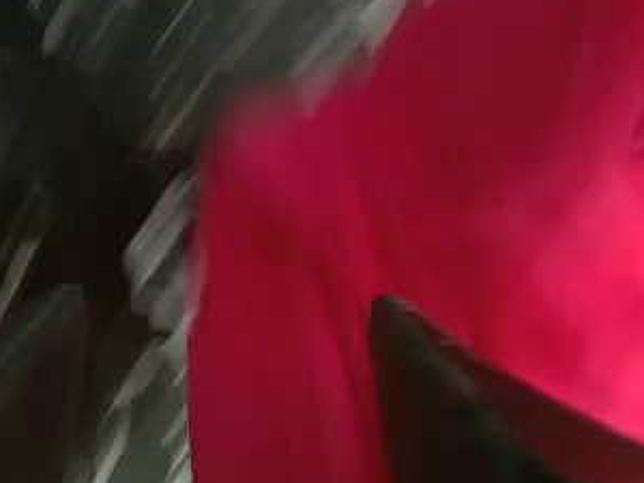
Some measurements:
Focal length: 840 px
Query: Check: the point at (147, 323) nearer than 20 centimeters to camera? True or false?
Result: False.
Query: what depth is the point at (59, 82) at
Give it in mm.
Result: 292
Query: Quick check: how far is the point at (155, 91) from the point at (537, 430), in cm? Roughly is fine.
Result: 26
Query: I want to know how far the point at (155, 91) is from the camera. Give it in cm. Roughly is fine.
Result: 32
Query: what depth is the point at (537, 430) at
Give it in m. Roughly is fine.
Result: 0.09
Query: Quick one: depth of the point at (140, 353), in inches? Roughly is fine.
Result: 12
